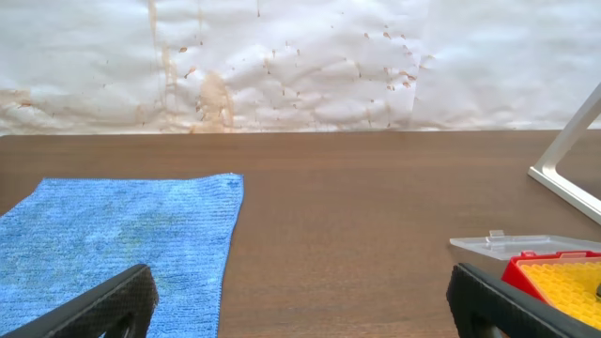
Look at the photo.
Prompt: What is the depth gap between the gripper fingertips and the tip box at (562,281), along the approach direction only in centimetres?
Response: about 12.6 cm

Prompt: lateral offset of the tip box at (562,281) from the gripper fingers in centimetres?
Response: right: 21.5 cm

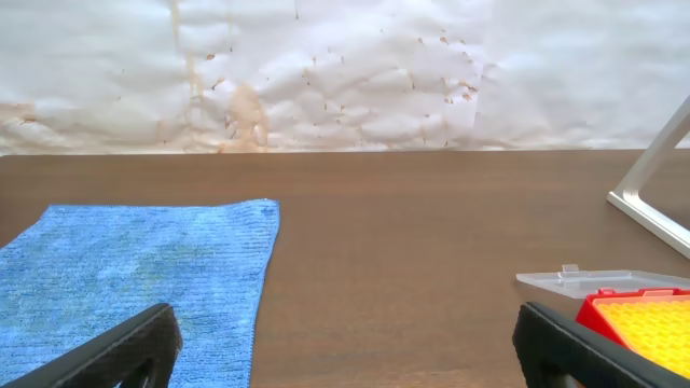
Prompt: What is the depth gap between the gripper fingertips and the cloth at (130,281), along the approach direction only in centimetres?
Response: about 17.8 cm

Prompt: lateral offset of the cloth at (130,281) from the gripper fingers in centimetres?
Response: left: 21.1 cm

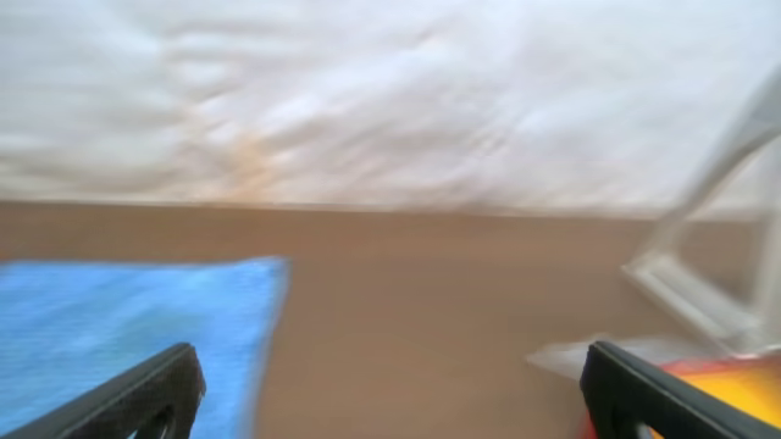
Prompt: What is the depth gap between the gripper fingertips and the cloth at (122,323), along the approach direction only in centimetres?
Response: about 19.0 cm

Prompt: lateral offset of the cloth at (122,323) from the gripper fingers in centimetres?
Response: left: 24.7 cm

